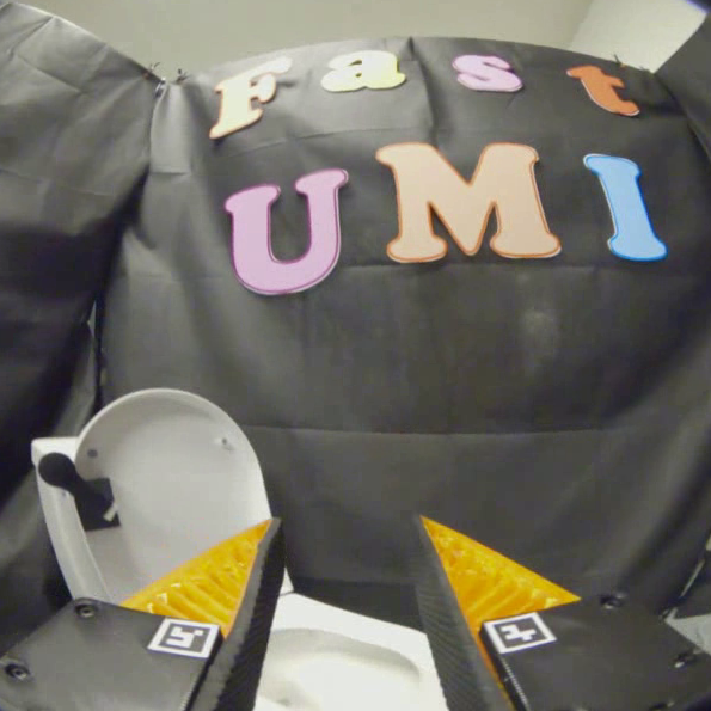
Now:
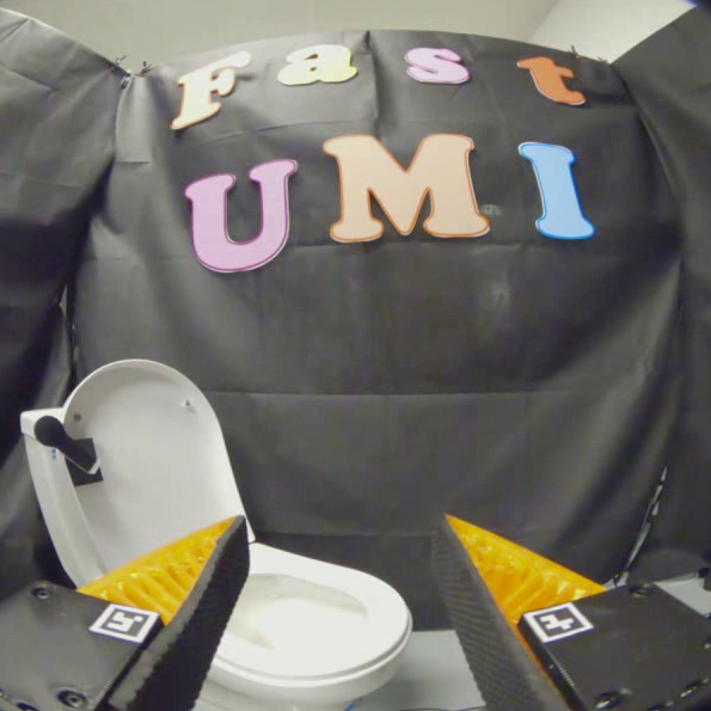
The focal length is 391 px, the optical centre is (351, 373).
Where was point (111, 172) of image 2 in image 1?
[145, 183]
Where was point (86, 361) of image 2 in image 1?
[113, 386]
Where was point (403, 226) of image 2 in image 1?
[468, 245]
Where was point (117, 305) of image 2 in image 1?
[149, 327]
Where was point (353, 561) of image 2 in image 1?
[398, 617]
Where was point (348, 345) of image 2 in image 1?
[406, 377]
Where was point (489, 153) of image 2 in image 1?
[554, 165]
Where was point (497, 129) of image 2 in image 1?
[559, 139]
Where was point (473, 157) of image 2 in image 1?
[539, 168]
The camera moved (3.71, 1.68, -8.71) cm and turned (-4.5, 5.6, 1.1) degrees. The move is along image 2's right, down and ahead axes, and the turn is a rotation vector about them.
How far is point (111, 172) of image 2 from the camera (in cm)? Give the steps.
Same point in image 1: (145, 183)
Lens distortion: too large to triangulate
Depth ~ 83.0 cm
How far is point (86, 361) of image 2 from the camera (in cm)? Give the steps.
Same point in image 1: (113, 386)
Lens distortion: too large to triangulate
Depth ~ 87.6 cm
